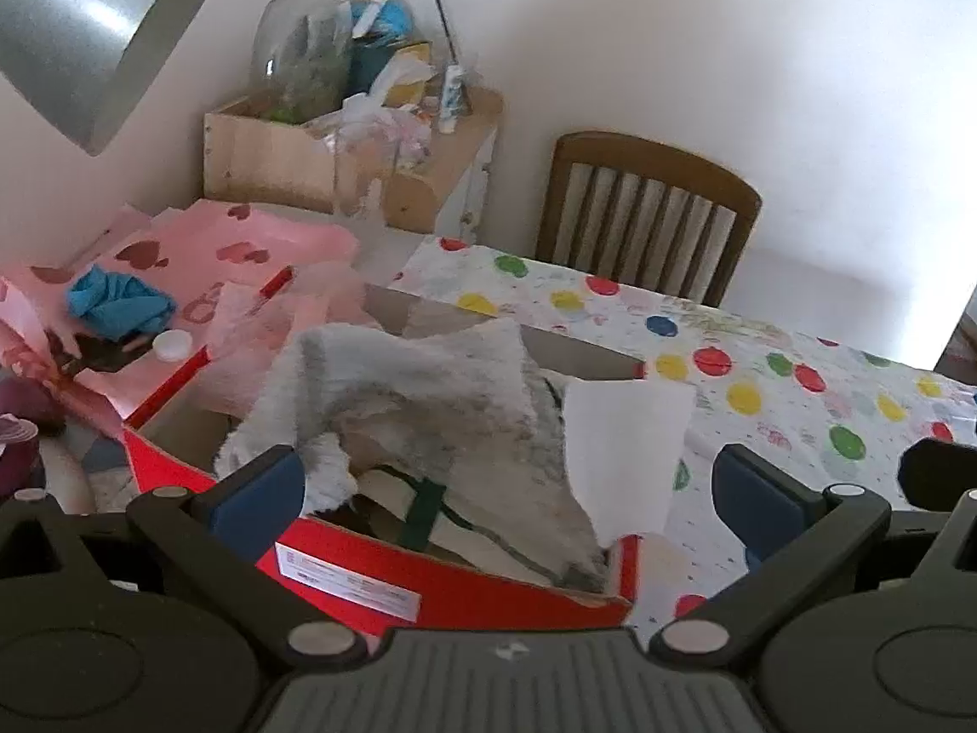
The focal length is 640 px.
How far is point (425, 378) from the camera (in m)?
0.325
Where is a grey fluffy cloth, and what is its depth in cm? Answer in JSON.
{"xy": [423, 403], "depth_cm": 32.6}
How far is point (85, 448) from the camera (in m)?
0.385
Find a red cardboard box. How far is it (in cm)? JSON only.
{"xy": [345, 573], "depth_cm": 29.0}
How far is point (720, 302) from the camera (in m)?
1.451
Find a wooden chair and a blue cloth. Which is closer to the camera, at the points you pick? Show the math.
Wooden chair: at (651, 216), depth: about 133.4 cm
Blue cloth: at (117, 301), depth: about 47.7 cm
Comparison: 47.7 < 133.4
Answer: blue cloth
